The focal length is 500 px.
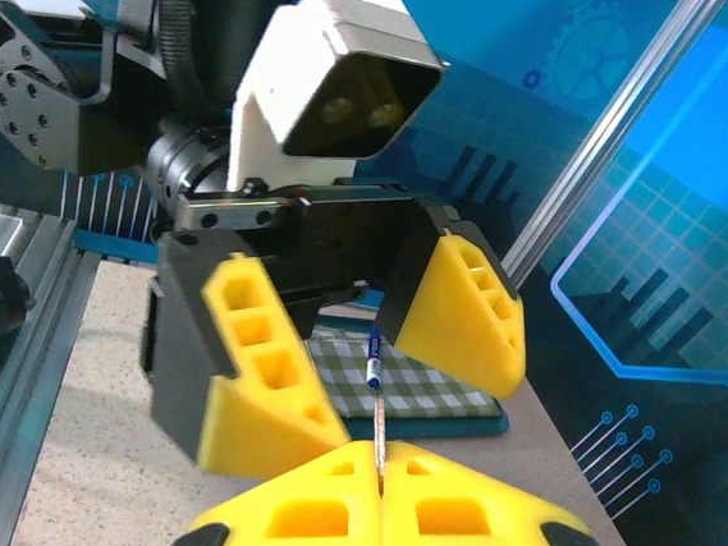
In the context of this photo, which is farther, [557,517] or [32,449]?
[32,449]

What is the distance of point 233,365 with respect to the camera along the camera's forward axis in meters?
0.118

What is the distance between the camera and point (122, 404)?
1.720 feet

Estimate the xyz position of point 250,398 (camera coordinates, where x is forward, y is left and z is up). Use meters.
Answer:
(0.115, 0.026, -0.029)

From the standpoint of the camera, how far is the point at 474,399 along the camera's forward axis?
0.755 metres

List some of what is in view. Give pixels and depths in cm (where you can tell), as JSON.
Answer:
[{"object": "blue-capped pen", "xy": [372, 356], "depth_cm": 71.7}, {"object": "key", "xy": [380, 421]}]

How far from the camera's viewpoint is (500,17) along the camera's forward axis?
0.680m

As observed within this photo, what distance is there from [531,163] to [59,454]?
76.2 cm

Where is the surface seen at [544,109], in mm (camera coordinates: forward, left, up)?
(780, -283, 256)

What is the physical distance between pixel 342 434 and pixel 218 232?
0.226 ft

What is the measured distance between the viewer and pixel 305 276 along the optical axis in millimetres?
192

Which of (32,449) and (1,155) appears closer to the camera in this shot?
(32,449)

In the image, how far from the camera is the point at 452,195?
0.839 meters

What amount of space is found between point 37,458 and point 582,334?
740 mm

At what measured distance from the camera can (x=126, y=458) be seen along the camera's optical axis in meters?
0.479

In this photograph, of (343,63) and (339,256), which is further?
(339,256)

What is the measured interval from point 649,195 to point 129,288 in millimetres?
759

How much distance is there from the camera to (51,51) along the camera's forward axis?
0.766ft
